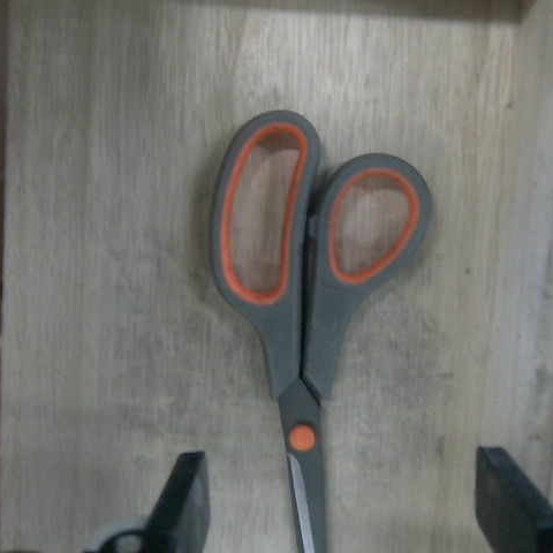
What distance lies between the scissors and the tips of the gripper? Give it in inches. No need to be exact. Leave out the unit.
2
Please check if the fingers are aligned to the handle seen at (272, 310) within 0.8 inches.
no
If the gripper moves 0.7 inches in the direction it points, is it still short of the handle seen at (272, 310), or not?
yes
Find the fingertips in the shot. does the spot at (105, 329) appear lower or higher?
higher
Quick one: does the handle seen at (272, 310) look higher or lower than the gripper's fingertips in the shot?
higher
